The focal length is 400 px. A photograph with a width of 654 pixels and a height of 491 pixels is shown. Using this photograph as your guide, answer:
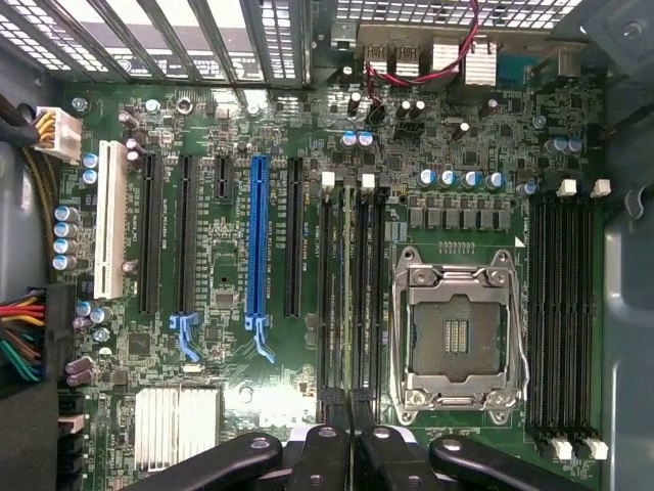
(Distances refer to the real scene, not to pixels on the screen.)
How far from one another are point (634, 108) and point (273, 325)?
235mm

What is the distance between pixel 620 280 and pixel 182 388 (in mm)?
263

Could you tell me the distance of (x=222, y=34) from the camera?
18.3 cm

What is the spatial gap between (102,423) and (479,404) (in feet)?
0.714

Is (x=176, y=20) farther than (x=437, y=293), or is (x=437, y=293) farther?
(x=437, y=293)

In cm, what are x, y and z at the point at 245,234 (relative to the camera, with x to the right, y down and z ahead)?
(-4.7, -0.9, 23.4)

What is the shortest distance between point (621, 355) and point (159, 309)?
0.268 meters

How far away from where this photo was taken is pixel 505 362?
0.771 feet

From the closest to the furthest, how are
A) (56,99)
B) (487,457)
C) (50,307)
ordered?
(487,457) → (50,307) → (56,99)

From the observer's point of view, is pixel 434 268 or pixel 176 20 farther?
pixel 434 268

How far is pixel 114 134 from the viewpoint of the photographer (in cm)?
23.2

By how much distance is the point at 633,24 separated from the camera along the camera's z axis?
174 millimetres

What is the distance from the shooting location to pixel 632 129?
223 mm

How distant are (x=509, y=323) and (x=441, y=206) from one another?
7.9cm

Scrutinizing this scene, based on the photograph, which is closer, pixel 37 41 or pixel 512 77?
pixel 37 41

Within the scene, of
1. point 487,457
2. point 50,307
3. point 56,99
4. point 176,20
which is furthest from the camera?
point 56,99

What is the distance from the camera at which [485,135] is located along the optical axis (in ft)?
0.792

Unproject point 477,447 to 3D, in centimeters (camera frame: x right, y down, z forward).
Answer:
(3.4, 4.5, 9.1)

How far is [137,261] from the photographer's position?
8.97 inches

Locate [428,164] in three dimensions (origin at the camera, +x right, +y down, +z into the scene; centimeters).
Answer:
(6.1, -5.1, 23.9)

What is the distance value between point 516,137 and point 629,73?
0.061 metres

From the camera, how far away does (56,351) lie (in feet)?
0.695

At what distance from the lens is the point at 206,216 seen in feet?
0.766
